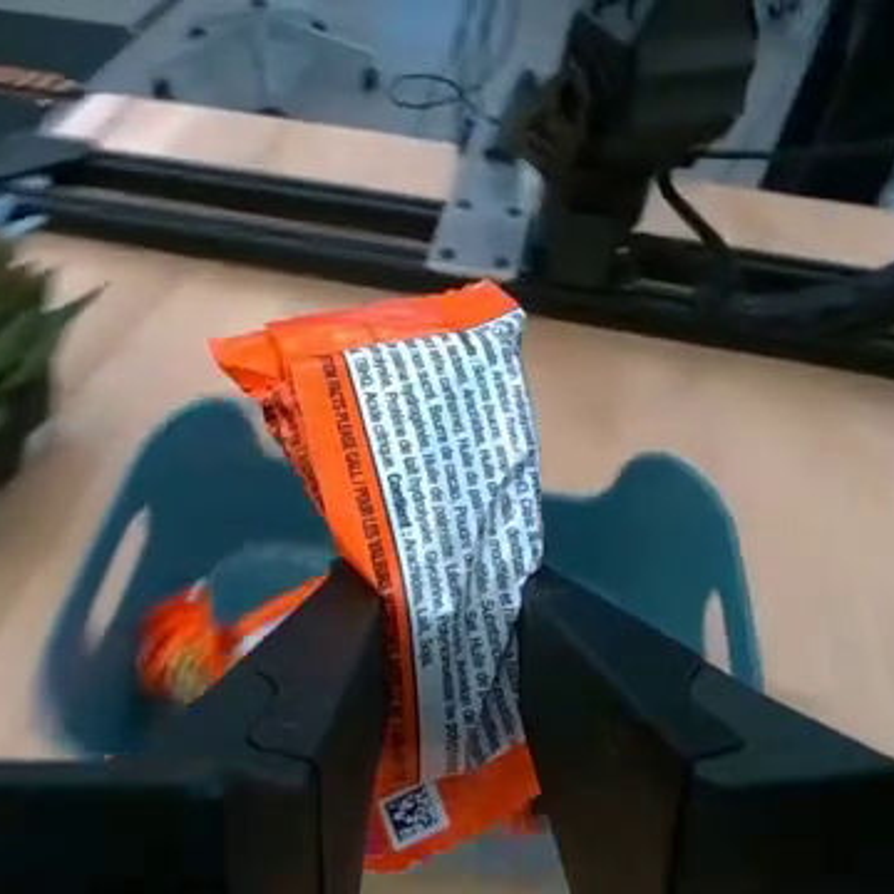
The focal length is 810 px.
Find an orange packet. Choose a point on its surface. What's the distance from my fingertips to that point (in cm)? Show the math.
Where the fingertips would meet: at (464, 595), depth ≈ 11.0 cm
Orange packet: at (386, 383), depth ≈ 9.5 cm
Ahead = object depth - fingertip depth = 9.5 - 11.0 = -1.5 cm
Right of the fingertips ≈ -1.1 cm
Down from the fingertips ≈ -2.7 cm
Total distance = √(ahead² + right² + down²) = √((-1.5)² + (-1.1)² + (-2.7)²) = 3.3 cm
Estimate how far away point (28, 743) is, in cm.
29.0
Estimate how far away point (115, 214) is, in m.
0.494
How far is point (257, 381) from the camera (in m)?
0.098
